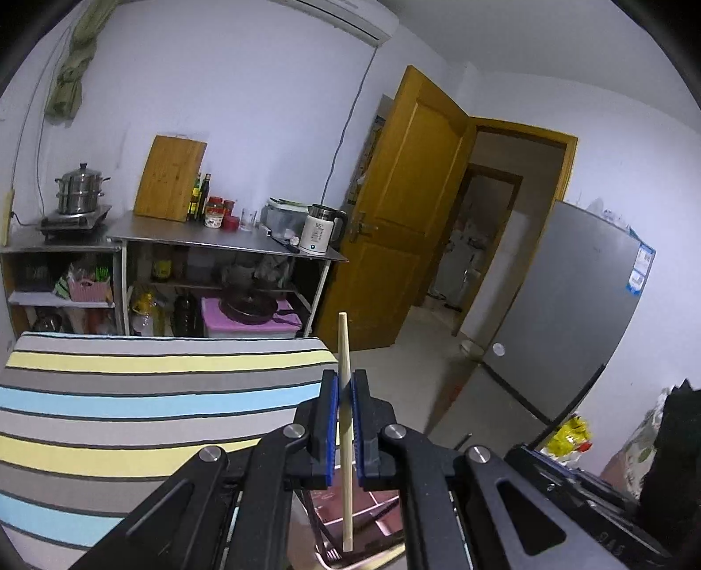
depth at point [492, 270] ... 272 centimeters
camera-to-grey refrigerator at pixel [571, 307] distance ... 76 centimeters
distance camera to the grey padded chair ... no grey padded chair in view
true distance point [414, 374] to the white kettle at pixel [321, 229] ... 133 centimeters
